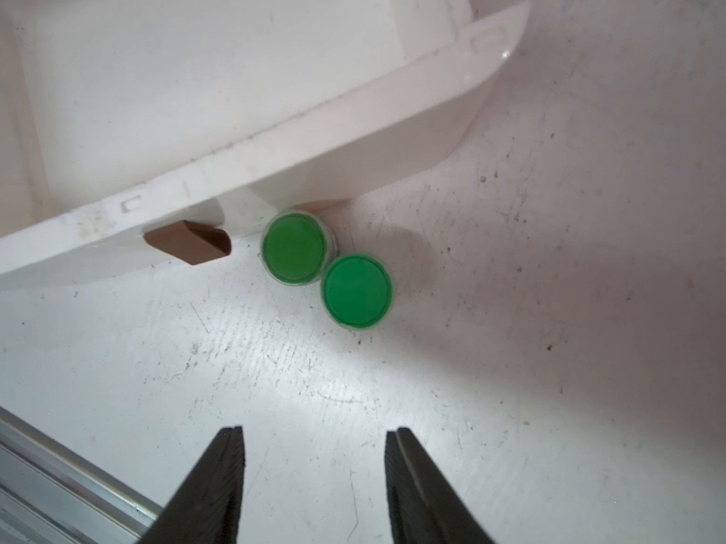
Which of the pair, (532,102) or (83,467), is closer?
(532,102)

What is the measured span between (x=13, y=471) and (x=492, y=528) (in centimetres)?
31.6

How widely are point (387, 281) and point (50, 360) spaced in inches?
9.28

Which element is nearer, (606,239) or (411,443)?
(411,443)

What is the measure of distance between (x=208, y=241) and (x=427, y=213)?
0.109m

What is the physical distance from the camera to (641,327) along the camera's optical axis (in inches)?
6.48

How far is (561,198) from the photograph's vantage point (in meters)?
0.164

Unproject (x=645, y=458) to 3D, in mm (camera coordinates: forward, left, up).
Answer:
(167, -130, -81)

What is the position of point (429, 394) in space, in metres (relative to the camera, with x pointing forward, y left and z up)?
(0.172, -0.033, -0.060)

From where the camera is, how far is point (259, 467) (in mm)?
180

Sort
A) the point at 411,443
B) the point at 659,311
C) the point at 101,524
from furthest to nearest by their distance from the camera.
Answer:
the point at 101,524 → the point at 659,311 → the point at 411,443

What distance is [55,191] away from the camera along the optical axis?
0.182m

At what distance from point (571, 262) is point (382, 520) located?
0.522 ft

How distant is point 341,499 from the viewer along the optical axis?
0.178m

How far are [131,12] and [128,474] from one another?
27.2 cm

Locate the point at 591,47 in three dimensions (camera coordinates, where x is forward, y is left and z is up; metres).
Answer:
(0.162, -0.105, 0.098)

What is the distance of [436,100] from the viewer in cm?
9.5

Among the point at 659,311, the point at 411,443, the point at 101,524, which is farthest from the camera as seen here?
the point at 101,524

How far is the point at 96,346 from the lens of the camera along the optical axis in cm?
18.6

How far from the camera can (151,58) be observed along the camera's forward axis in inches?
6.80

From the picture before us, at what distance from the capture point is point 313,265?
142 millimetres

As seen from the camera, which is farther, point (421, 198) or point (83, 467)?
point (83, 467)

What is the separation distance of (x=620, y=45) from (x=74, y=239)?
0.818 ft
